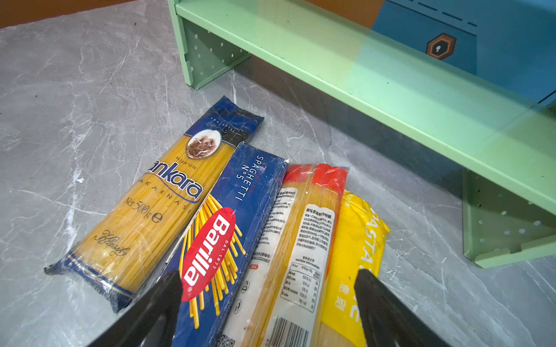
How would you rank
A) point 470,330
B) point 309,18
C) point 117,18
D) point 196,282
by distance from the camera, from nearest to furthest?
point 196,282
point 470,330
point 309,18
point 117,18

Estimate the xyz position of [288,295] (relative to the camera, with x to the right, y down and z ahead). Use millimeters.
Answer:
(15, 101, 164)

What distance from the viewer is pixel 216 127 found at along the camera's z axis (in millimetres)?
281

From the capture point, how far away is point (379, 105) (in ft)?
0.662

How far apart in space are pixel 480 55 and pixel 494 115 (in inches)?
8.67

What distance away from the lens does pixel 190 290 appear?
6.36 inches

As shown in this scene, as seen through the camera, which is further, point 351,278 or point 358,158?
point 358,158

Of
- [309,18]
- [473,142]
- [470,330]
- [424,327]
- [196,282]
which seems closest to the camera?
[424,327]

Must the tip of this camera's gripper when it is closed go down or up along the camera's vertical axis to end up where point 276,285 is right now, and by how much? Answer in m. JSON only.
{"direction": "down", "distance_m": 0.049}

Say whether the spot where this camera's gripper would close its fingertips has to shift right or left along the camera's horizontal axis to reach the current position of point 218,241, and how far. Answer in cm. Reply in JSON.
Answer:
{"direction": "left", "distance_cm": 4.9}

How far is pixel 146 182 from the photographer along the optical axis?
0.216 meters

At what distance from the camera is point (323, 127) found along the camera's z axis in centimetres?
36.3

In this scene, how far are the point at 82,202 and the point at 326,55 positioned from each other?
335 mm

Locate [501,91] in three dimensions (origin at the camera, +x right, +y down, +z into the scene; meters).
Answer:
(0.316, -0.097, 0.267)

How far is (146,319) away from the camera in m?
0.068

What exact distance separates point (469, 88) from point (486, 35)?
0.590ft

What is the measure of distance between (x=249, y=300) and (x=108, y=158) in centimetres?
25.0

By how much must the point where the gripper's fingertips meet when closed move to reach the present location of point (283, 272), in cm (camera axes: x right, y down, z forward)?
(1.3, 4.1, 8.7)

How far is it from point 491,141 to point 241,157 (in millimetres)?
268

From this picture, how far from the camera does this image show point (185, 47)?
299 millimetres

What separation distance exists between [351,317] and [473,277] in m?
0.205

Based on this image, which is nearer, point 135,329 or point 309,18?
point 135,329

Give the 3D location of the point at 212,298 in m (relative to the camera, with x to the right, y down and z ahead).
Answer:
(-0.049, 0.103, 0.164)

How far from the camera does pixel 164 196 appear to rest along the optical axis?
0.211m

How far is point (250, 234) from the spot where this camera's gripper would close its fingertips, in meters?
0.111

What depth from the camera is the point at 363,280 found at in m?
0.088

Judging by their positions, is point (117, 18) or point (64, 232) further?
point (117, 18)
